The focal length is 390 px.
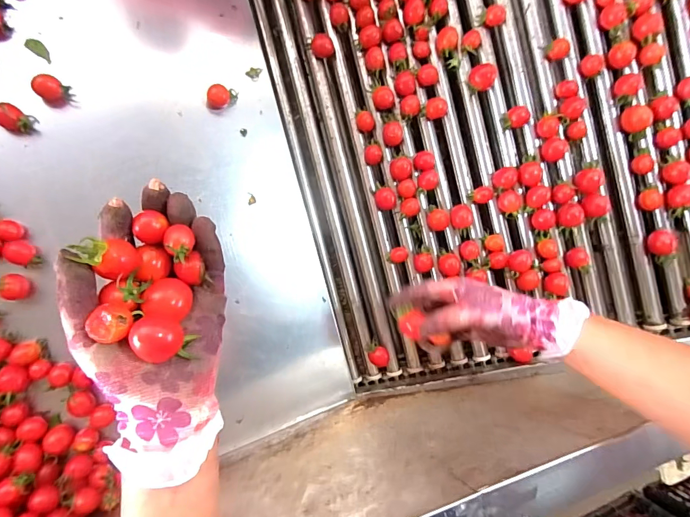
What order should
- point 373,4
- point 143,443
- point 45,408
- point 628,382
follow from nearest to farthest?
point 143,443, point 628,382, point 45,408, point 373,4

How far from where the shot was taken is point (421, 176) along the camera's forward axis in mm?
541

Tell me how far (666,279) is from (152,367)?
2.024ft

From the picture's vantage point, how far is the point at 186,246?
0.25 meters

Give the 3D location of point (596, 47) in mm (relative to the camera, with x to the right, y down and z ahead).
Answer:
(309, -262, 510)

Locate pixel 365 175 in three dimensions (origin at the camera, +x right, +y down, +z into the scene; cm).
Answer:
(2.7, -12.0, 56.4)

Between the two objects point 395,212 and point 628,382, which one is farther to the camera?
point 395,212

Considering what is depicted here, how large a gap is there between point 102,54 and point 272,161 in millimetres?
244

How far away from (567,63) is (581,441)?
442mm

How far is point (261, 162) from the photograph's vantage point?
20.69 inches

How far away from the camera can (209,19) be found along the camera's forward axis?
19.94 inches

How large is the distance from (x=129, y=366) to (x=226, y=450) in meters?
0.32

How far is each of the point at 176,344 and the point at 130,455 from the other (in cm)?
7.9

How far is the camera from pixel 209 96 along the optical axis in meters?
0.48

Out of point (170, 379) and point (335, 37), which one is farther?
point (335, 37)

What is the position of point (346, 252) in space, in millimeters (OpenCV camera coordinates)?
(0, -8, 581)

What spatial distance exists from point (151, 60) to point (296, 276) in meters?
0.34

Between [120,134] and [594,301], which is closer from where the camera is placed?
[120,134]

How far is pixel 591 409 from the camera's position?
0.42m

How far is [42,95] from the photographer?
16.64 inches

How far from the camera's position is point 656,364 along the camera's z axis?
33.7 centimetres

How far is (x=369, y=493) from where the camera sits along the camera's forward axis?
1.207ft

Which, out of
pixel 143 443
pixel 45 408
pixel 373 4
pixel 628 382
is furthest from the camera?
pixel 373 4
